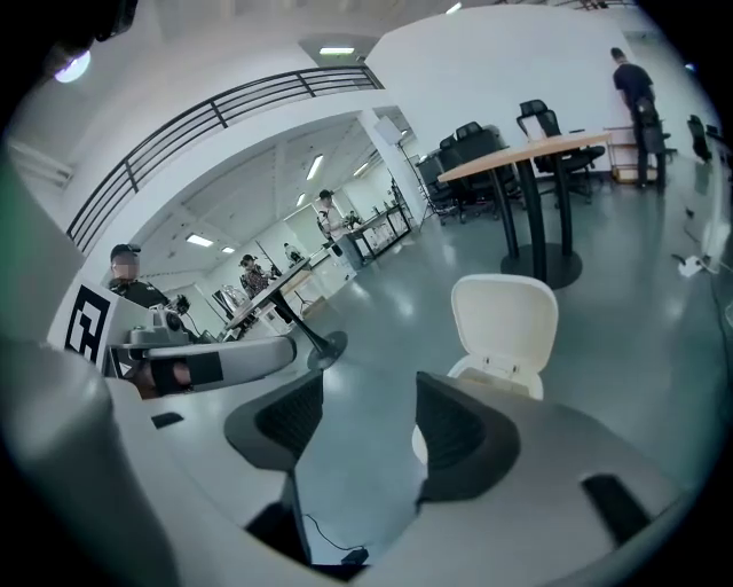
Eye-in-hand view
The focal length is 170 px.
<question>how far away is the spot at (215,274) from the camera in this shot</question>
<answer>About 487.8 cm from the camera.</answer>
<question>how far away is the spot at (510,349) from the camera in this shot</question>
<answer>About 27.3 cm from the camera.</answer>
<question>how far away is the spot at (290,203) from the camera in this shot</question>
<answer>About 521.3 cm from the camera.</answer>
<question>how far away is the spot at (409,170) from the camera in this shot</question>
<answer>About 271.9 cm from the camera.</answer>
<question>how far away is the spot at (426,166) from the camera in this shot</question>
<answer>About 232.3 cm from the camera.</answer>
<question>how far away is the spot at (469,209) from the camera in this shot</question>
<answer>About 222.9 cm from the camera.</answer>
